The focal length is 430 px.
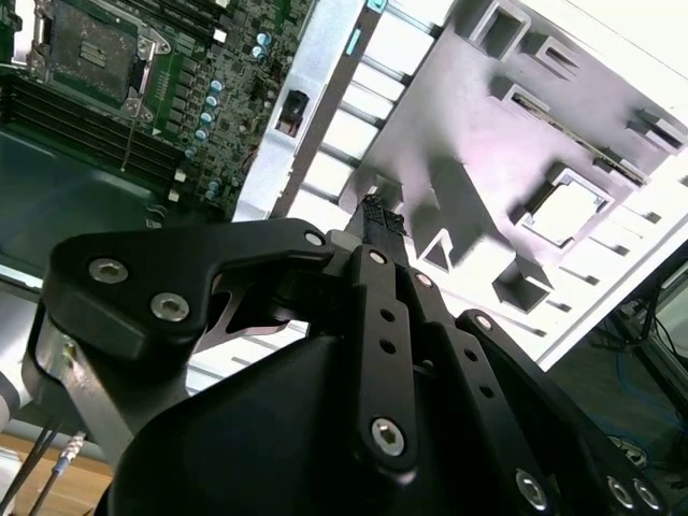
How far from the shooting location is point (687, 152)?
1.170 ft

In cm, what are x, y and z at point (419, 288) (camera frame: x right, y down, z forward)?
(2.2, 0.9, 12.0)

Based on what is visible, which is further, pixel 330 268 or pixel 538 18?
pixel 538 18

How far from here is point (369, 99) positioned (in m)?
0.344

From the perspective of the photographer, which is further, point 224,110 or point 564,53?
point 224,110

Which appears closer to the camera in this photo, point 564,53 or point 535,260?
point 564,53

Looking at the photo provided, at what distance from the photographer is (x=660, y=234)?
39.9 cm

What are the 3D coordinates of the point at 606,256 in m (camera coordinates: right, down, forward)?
(0.259, 0.000, 0.414)

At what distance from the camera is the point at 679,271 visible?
1128 millimetres

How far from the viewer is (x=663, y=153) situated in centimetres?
35.1

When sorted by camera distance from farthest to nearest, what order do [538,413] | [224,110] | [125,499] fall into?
[224,110], [538,413], [125,499]

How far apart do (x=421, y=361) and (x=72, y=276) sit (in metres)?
0.074

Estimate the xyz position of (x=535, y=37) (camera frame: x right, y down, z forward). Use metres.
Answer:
(0.138, -0.156, 0.301)

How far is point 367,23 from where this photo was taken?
0.988 ft

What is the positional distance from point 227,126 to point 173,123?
42 millimetres

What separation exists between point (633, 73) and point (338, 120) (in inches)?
9.18

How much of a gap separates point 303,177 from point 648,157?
0.291 meters

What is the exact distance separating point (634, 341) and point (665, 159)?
3.139 feet

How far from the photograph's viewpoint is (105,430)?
0.068 meters

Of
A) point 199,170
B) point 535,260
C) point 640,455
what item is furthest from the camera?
point 640,455

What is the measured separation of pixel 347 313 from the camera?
0.320ft

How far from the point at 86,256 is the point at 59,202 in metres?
0.287

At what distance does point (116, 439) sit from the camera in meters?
0.066
